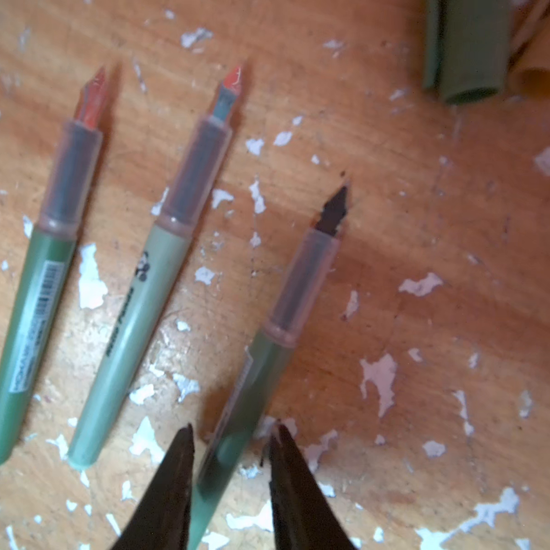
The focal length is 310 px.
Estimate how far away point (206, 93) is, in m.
0.09
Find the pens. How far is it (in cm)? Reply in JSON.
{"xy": [132, 333], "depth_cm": 9.6}
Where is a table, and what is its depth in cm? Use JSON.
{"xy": [493, 285], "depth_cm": 9.0}
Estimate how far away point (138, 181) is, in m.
0.10
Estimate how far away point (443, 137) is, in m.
0.09
